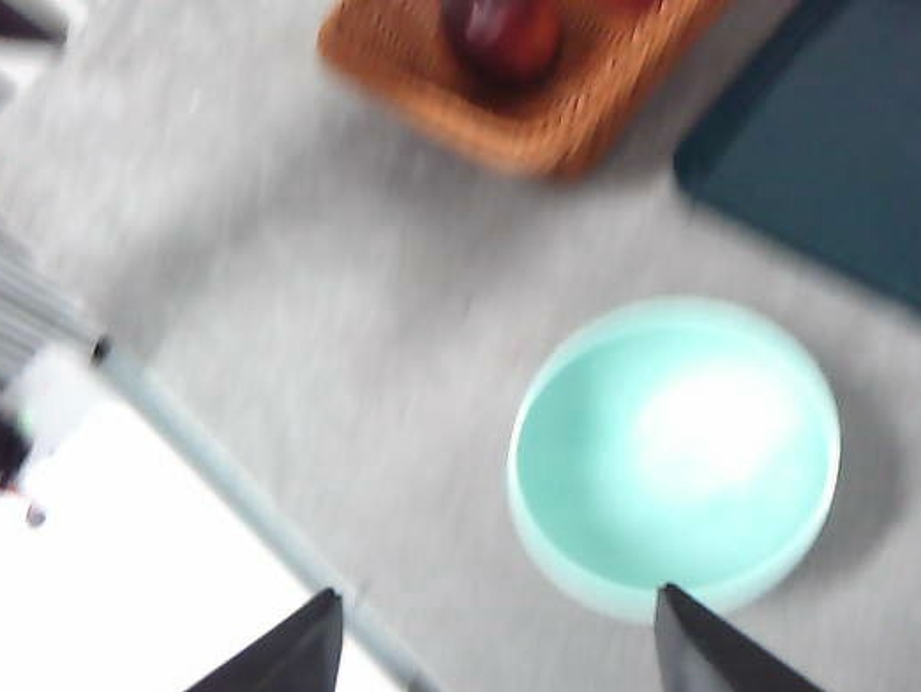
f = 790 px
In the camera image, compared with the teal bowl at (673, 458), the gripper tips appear lower.
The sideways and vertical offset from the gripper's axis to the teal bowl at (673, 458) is 77 mm to the right and 70 mm down.
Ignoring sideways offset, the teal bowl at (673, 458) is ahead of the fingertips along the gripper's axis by 216 mm.
